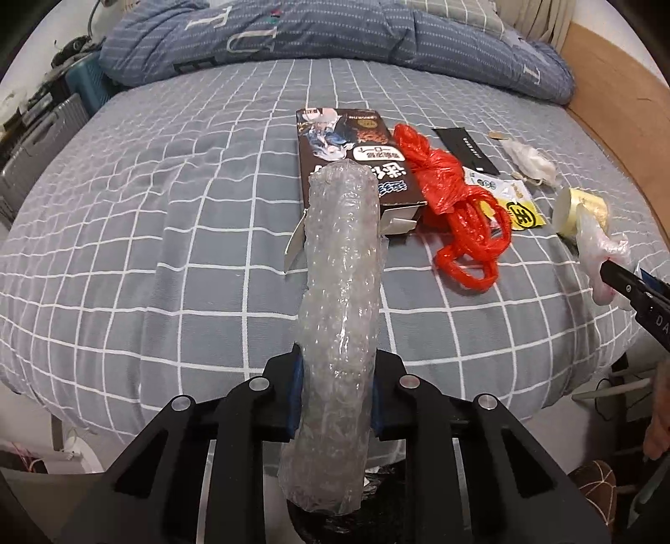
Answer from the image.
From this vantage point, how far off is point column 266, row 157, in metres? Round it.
0.25 metres
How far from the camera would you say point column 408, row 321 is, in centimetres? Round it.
17 centimetres
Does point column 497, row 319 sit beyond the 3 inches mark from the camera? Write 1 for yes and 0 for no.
1
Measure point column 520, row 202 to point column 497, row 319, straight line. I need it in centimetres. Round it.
18 centimetres
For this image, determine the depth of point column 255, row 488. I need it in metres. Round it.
0.04 metres
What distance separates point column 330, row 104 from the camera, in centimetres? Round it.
35 centimetres
